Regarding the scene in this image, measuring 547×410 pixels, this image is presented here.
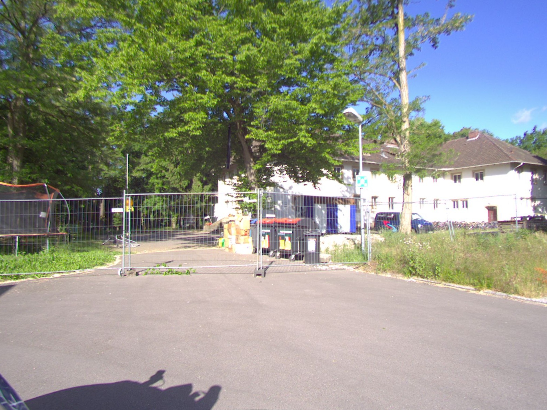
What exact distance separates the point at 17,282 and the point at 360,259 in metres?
9.14

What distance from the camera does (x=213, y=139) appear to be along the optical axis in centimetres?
1632

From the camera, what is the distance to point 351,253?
11127 mm

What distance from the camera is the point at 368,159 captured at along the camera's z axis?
39.3 m

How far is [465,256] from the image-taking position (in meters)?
8.47

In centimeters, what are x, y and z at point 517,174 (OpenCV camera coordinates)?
(2744, -331, 3969)

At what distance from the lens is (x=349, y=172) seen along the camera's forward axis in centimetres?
3780

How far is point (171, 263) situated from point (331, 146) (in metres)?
9.08

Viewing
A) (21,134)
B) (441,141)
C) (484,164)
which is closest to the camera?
(441,141)

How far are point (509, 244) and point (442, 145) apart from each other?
8.19 m

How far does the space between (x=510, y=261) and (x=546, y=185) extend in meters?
44.3

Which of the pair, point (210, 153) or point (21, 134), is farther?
point (21, 134)

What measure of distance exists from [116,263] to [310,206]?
42.2 feet

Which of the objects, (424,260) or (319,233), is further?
(319,233)

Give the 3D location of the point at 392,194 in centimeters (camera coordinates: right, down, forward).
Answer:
(1407, -125, 4100)

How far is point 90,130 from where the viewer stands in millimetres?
22612

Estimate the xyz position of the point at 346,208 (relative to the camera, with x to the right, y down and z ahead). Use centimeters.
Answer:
(485, 21, 2294)

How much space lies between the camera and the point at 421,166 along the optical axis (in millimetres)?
19267

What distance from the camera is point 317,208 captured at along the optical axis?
854 inches

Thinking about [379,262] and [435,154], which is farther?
[435,154]

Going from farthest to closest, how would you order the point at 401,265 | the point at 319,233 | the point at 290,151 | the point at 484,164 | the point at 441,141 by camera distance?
the point at 484,164 → the point at 441,141 → the point at 290,151 → the point at 319,233 → the point at 401,265

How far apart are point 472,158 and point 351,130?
106 feet

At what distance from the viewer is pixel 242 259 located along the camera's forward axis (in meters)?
12.3
